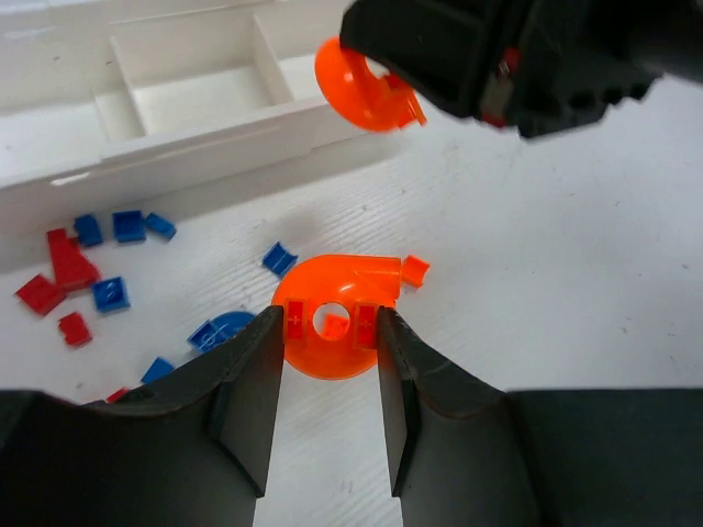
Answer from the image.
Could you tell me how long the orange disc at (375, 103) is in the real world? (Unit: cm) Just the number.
4.7
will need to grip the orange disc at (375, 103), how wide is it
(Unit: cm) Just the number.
2.1
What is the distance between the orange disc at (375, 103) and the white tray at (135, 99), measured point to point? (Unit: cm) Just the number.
15.8
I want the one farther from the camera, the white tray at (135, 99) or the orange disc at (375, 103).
white tray
